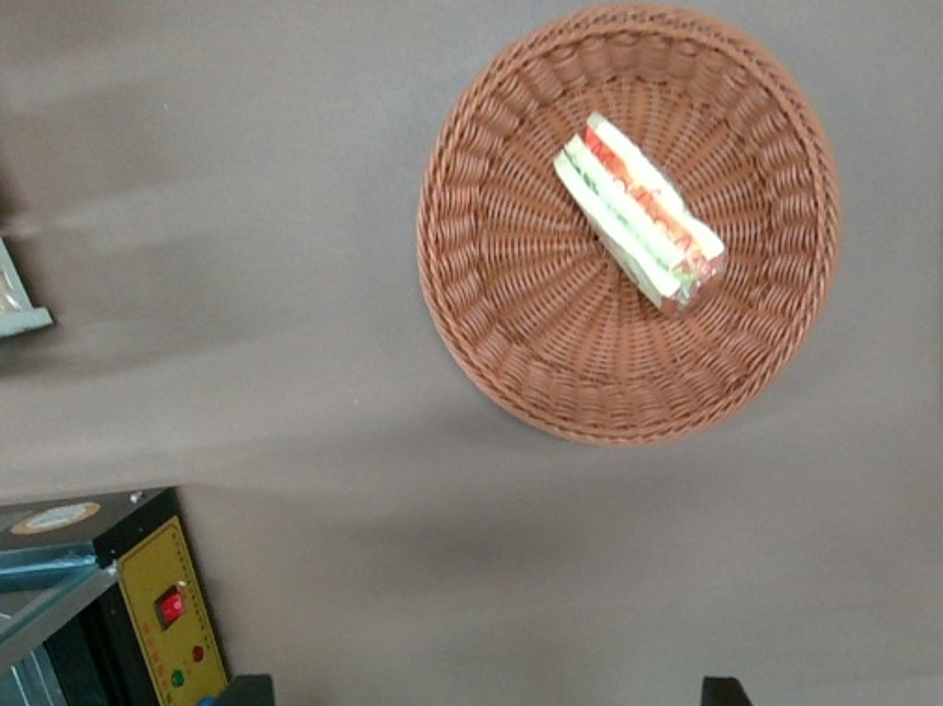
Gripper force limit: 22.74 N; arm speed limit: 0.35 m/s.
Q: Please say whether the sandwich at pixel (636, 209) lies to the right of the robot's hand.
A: Yes
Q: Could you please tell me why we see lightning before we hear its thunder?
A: Light travels through air much faster than sound does.
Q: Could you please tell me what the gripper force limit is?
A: 22.74 N
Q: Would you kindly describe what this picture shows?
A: A wrapped sandwich lies in a round brown wicker basket on a grey surface, with part of a black and yellow appliance at the lower left.
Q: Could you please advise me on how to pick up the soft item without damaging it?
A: Grip it gently across its narrow sides and avoid squeezing hard, so it isn't crushed.
